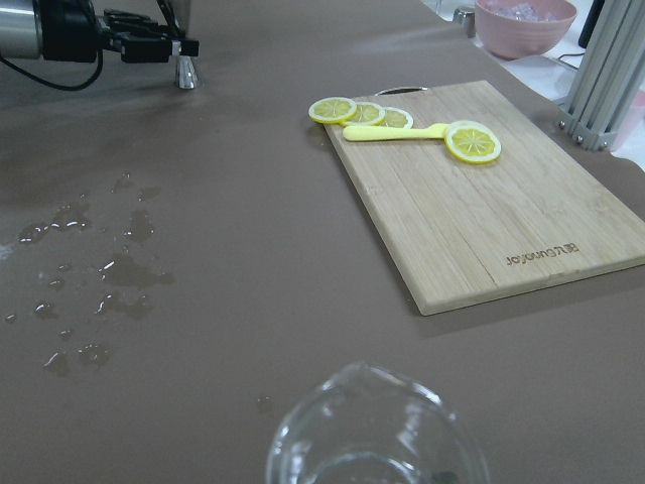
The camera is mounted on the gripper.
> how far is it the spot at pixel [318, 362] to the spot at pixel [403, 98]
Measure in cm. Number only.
38.2
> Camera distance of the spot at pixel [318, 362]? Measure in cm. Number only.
35.4
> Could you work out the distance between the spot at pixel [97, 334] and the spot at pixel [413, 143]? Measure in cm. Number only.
37.1
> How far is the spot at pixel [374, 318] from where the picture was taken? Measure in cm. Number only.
38.2
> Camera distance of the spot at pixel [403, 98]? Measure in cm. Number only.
59.7
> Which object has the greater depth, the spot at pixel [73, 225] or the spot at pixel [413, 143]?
spot at pixel [413, 143]
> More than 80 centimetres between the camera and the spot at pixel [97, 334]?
No
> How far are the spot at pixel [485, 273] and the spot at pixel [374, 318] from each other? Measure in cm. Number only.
10.2
